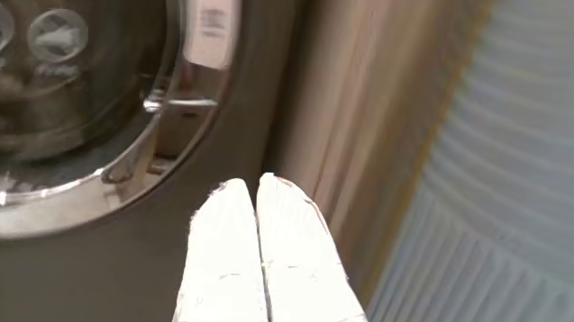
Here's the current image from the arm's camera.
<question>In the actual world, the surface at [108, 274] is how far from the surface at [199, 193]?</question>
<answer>17.4 cm.</answer>
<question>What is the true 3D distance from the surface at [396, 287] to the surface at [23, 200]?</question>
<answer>46.5 cm.</answer>
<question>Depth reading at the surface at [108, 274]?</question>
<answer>76.9 cm.</answer>
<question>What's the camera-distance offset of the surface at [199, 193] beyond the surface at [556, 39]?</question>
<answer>46.2 cm.</answer>
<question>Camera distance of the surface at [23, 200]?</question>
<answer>66.0 cm.</answer>
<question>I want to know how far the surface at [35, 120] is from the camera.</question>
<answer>63.3 cm.</answer>
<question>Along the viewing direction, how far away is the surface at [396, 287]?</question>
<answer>39.8 cm.</answer>
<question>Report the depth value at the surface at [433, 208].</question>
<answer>36.3 cm.</answer>
